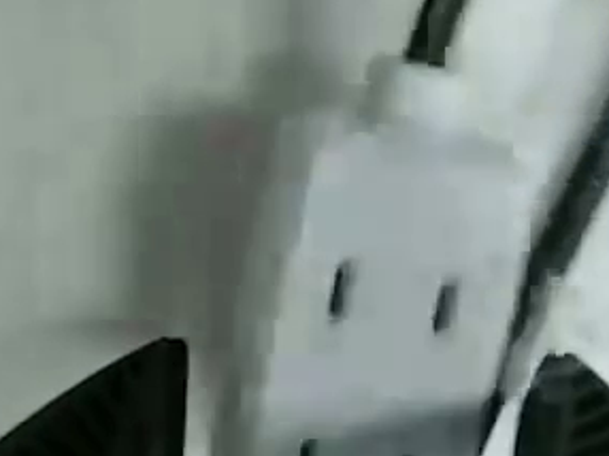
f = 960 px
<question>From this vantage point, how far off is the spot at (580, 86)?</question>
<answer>Roughly 13.3 centimetres from the viewpoint.</answer>
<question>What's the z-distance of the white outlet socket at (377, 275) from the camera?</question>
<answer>It's about 11.7 centimetres away.</answer>
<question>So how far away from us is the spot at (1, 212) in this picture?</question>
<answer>Maybe 12.7 centimetres.</answer>
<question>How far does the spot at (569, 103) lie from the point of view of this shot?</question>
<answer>The spot at (569, 103) sits about 13.3 centimetres away.</answer>
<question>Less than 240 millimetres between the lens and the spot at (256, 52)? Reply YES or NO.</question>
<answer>YES</answer>
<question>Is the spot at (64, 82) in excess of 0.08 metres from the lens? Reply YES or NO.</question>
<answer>YES</answer>
